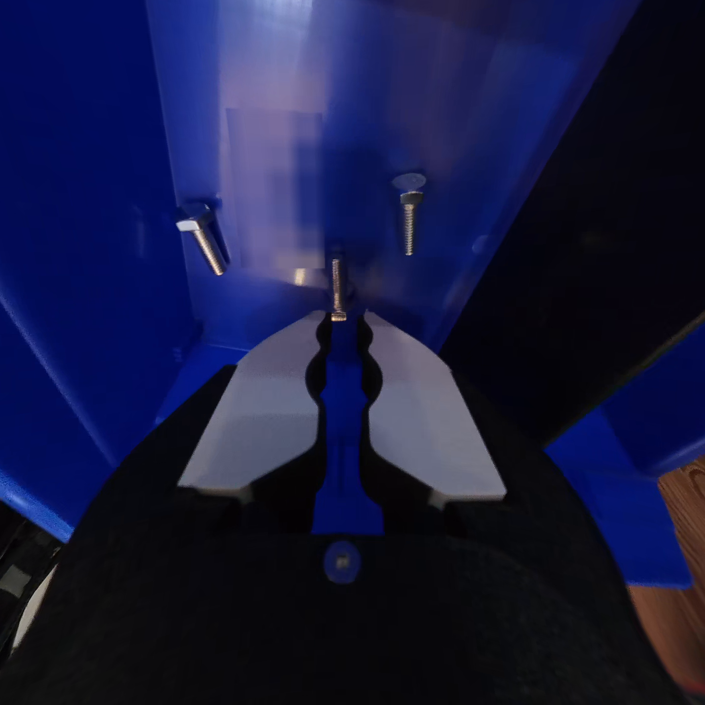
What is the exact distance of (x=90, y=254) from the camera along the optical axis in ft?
0.303

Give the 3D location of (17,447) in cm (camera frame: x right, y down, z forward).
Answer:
(-8.8, 2.5, 8.5)

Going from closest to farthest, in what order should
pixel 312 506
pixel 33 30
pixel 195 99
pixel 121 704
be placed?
pixel 121 704
pixel 33 30
pixel 195 99
pixel 312 506

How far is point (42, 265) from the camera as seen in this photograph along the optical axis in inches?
3.08

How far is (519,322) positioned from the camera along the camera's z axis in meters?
0.109

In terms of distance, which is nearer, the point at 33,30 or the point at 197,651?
the point at 197,651

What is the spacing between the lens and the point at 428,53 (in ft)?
0.315

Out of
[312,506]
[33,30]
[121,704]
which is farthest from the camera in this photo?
[312,506]

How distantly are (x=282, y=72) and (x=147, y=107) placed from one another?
45 millimetres

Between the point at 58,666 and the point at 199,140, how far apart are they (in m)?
0.137

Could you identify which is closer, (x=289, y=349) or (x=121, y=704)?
(x=121, y=704)

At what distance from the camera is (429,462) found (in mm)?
70

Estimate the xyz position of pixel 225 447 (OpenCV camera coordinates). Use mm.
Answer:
(-28, 20, 71)

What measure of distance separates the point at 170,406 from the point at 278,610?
13.8 cm

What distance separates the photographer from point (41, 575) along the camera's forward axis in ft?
4.449

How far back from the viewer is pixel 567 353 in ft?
0.290

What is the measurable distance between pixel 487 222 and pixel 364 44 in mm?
77

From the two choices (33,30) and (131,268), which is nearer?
(33,30)

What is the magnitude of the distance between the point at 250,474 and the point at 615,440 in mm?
236

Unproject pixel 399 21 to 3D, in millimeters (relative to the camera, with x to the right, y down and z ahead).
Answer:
(14, -97, 91)

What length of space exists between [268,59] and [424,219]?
0.076 metres

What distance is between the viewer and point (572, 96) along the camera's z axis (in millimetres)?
104

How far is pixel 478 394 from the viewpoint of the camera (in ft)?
0.288
